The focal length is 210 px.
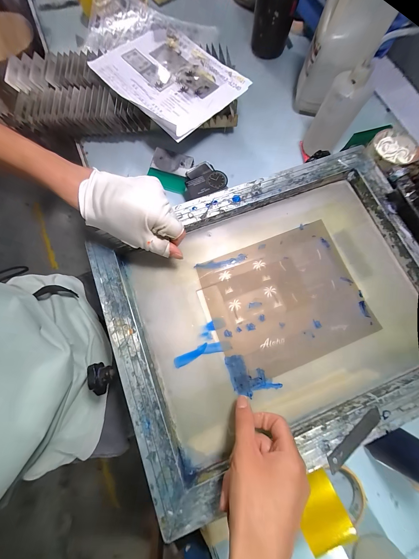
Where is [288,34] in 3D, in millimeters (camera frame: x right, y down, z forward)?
(223, -697, 601)

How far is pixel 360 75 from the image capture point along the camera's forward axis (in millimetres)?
354

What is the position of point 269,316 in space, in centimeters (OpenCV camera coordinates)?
(9.2, 5.6, 32.5)

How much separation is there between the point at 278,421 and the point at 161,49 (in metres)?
0.801

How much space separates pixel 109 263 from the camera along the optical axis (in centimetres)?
31.6

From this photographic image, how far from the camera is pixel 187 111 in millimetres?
450

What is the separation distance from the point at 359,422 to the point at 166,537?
26.3 centimetres

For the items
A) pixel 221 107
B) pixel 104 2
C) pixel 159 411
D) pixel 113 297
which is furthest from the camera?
pixel 104 2

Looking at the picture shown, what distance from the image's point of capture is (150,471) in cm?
25.0

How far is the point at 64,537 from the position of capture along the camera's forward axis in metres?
0.960

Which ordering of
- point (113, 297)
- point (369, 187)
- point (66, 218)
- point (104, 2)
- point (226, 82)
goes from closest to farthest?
point (113, 297), point (369, 187), point (226, 82), point (104, 2), point (66, 218)

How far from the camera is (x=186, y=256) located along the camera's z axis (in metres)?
0.345

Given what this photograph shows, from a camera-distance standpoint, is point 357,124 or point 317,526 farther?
point 357,124

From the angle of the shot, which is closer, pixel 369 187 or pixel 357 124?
pixel 369 187

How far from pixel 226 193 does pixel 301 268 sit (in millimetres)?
174

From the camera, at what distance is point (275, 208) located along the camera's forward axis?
1.223 feet

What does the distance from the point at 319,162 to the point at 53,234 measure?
1.510 meters

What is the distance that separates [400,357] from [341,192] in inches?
11.23

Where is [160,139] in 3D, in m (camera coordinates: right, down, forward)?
(-0.125, -0.355, 0.536)

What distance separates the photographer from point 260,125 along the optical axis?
538 millimetres

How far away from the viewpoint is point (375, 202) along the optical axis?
0.353m

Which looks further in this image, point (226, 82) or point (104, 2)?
point (104, 2)

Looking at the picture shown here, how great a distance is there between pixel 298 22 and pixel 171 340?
2.892 feet
